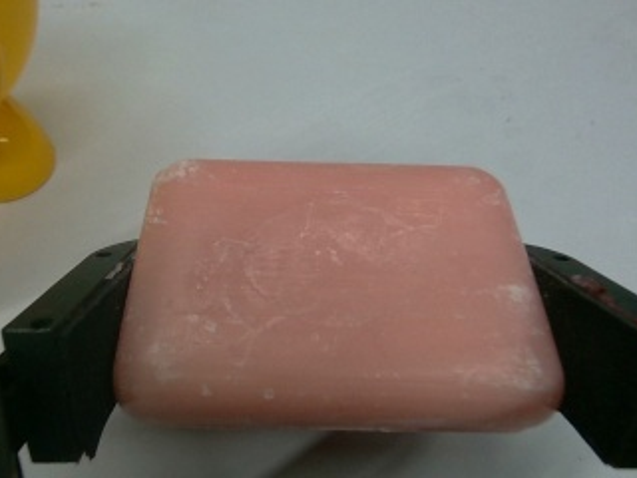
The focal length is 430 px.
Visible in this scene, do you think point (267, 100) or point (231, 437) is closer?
point (231, 437)

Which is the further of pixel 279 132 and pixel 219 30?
pixel 219 30

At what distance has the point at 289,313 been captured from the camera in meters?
0.071

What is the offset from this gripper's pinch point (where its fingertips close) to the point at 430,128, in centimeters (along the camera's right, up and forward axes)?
(3.9, 4.6, 3.9)

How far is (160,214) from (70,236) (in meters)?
0.056

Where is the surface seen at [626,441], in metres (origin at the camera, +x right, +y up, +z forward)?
(0.046, -0.030, 0.069)

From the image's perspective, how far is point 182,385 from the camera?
0.212 feet

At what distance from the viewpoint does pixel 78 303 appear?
2.51 inches

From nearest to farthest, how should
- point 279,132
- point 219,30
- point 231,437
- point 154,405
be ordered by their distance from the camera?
point 154,405 < point 231,437 < point 279,132 < point 219,30

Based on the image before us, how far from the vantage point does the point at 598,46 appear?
187 mm

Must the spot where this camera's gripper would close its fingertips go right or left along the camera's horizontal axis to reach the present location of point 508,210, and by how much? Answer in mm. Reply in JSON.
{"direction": "right", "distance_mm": 37}

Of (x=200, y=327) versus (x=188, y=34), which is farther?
(x=188, y=34)

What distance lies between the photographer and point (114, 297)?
0.072 m

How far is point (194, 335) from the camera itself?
68 mm

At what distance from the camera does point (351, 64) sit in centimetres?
16.5

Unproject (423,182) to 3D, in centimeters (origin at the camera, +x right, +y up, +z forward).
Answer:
(2.1, 1.1, 8.8)

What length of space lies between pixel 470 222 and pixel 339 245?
26 mm

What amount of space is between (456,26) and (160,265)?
16.6 centimetres

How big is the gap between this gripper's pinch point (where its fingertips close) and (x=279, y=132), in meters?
0.054

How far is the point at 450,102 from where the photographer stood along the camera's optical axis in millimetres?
160

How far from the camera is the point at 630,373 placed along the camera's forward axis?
67mm

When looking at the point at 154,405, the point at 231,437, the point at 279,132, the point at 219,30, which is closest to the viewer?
the point at 154,405

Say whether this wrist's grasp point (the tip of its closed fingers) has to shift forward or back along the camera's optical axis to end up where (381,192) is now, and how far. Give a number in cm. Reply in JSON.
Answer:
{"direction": "back", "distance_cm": 2.8}

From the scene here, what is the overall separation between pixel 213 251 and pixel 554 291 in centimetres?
6.1

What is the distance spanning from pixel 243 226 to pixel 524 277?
51 mm

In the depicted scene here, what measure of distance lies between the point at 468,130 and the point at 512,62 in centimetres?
4.4

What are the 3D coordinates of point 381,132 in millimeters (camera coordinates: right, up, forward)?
(21, 36, 150)
